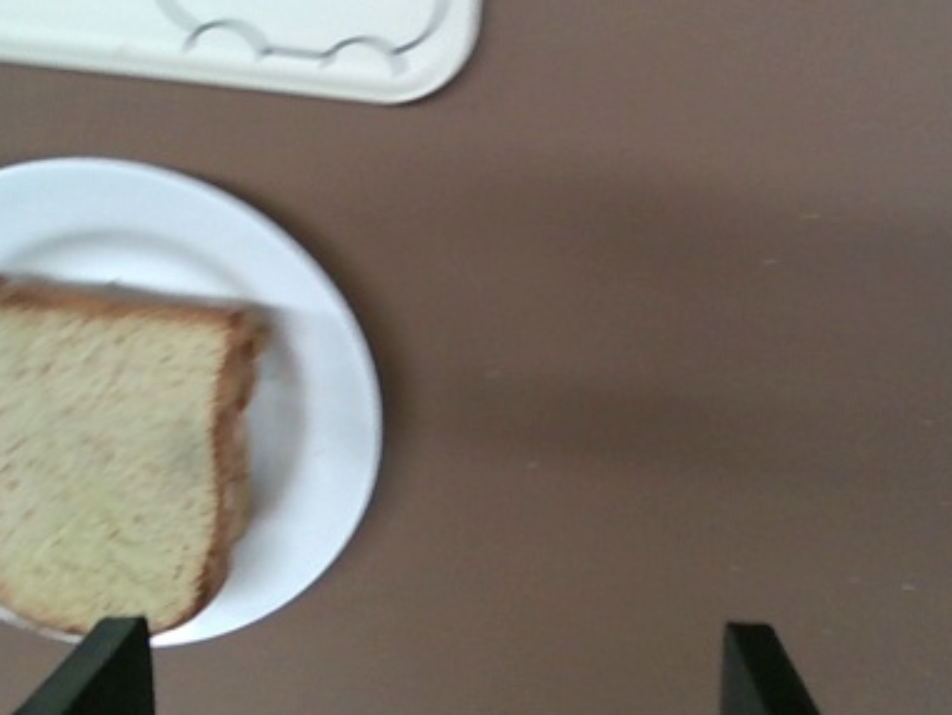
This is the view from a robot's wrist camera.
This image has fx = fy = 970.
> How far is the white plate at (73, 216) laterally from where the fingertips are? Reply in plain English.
Relative to the jaws, the side-to-side position of the white plate at (73, 216) is 0.165 m to the left.
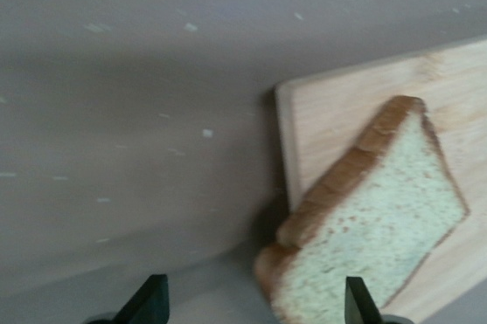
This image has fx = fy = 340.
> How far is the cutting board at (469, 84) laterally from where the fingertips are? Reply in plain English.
Relative to the jaws, the side-to-side position of the cutting board at (469, 84) is 0.139 m to the right.
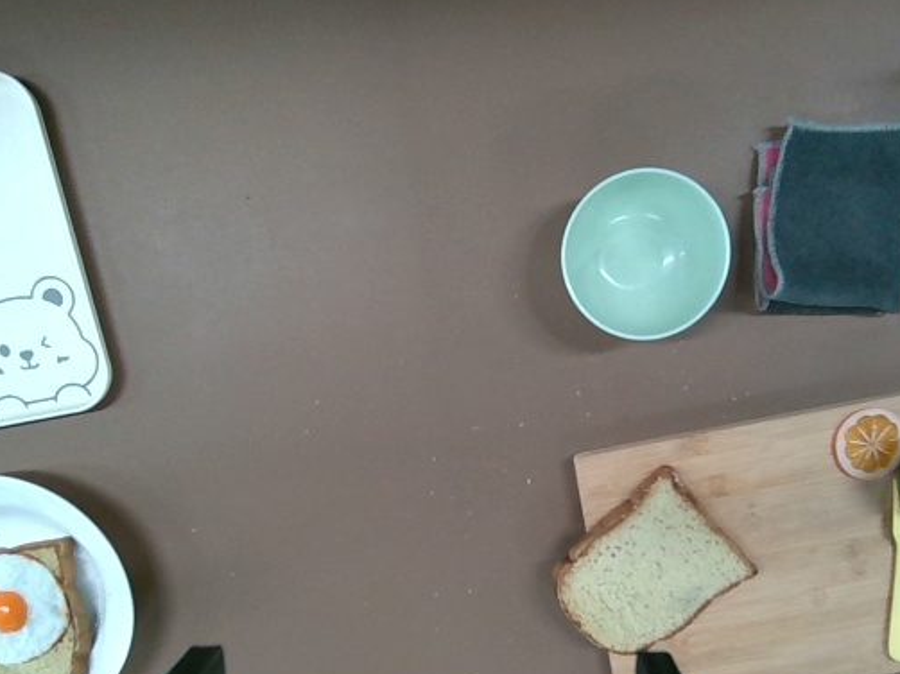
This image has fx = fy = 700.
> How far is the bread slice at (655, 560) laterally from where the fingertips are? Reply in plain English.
Relative to the jaws, the side-to-side position of the bread slice at (655, 560) is 0.152 m to the right.
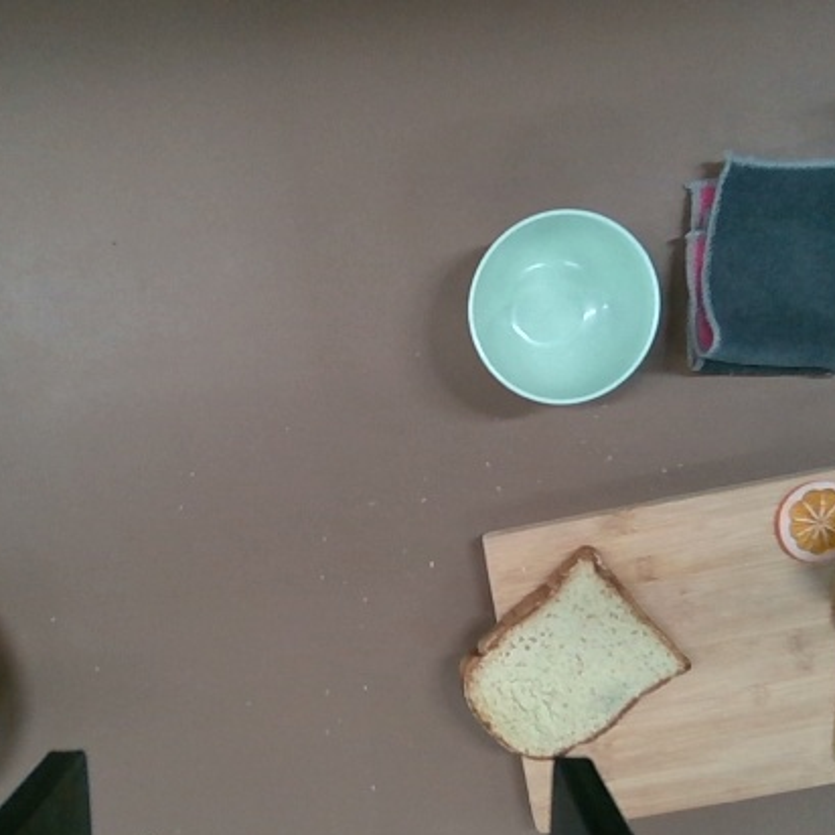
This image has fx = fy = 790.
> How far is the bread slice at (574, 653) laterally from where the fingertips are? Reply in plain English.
Relative to the jaws, the side-to-side position of the bread slice at (574, 653) is 0.152 m to the right.
